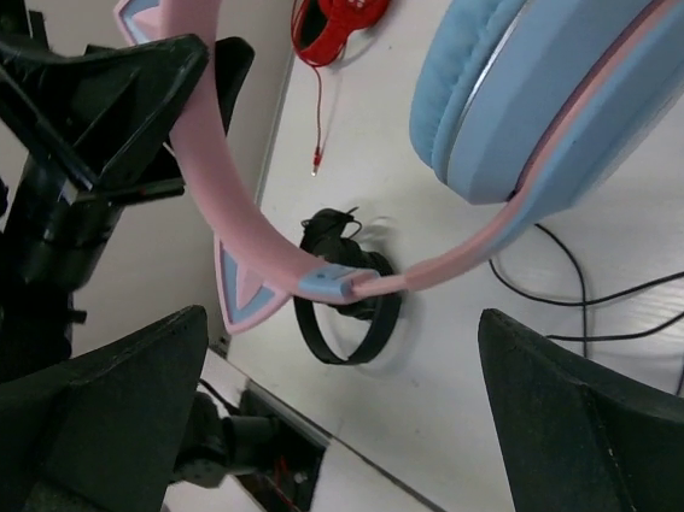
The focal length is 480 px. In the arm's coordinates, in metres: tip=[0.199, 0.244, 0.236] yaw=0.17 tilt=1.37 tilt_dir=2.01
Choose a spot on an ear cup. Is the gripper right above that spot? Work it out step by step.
Ear cup: at (489, 0)
Spot straight below the gripper: (650, 374)
Error right in the picture ~ 0.075 m, ignoring height (the point only appears left of the landing spot because of the viewpoint)
Error up in the picture ~ 0.057 m
Picture right, in the arm's axes = (cos(yaw), sin(yaw)) = (cos(0.17), sin(0.17)) = (0.986, 0.169)
Picture up, in the arm's axes = (-sin(yaw), cos(yaw)) = (-0.169, 0.986)
Move = error right * picture right + error up * picture up = 0.075 * (0.986, 0.169) + 0.057 * (-0.169, 0.986) = (0.064, 0.069) m
Target = tip + move = (0.199, 0.244) + (0.064, 0.069) = (0.263, 0.313) m
Distance to move = sqrt(0.064**2 + 0.069**2) = 0.094 m
Lined up (within 0.02 m)? 0.094 >= 0.02, so no
